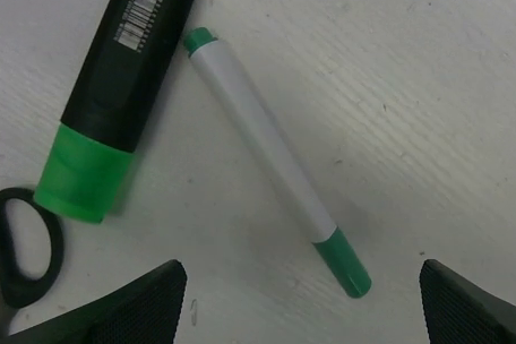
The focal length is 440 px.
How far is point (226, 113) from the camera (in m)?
0.17
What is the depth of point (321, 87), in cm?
17.1
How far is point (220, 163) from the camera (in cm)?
17.7
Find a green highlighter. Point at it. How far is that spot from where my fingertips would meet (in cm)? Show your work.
Where the fingertips would meet: at (296, 294), depth ≈ 14.8 cm
Green highlighter: at (126, 65), depth ≈ 15.2 cm
Forward = object depth - fingertip depth = 15.2 - 14.8 = 0.4 cm
Right of the fingertips ≈ -5.9 cm
Down from the fingertips ≈ -7.9 cm
Distance = sqrt(forward^2 + right^2 + down^2) = sqrt(0.4^2 + (-5.9)^2 + (-7.9)^2) = 9.9 cm
